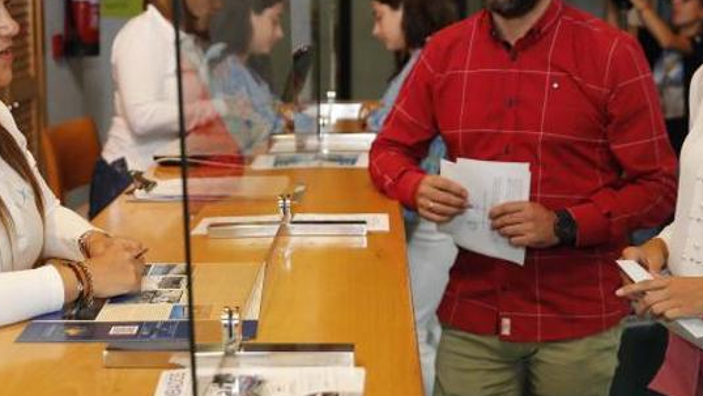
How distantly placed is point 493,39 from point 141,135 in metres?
1.43

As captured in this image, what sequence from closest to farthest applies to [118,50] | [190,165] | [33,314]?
[190,165], [33,314], [118,50]

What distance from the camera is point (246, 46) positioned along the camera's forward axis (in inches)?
85.5

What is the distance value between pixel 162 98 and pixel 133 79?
10cm

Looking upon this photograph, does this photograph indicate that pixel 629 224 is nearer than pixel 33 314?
No

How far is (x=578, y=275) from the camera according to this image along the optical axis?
8.00 feet

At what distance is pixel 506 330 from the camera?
243 cm

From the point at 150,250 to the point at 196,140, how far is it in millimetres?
831

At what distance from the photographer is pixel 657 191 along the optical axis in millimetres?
2386

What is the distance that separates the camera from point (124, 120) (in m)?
3.62

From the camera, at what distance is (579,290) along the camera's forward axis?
7.98 feet

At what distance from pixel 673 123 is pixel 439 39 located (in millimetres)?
3139

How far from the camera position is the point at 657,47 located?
5.83m

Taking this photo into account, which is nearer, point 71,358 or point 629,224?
point 71,358

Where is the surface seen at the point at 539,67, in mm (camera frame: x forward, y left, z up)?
(2393, -390, 272)

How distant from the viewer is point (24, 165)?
2.19 m

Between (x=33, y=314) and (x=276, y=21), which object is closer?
(x=33, y=314)

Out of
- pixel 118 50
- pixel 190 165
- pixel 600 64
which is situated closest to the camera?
pixel 190 165

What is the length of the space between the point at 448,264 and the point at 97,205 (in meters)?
1.13

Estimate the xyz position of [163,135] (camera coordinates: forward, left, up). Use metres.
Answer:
(3.56, 0.58, 0.19)

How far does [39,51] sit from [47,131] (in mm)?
1519

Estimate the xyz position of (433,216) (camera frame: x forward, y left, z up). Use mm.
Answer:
(2450, -173, -39)

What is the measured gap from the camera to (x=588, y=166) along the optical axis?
2.42m
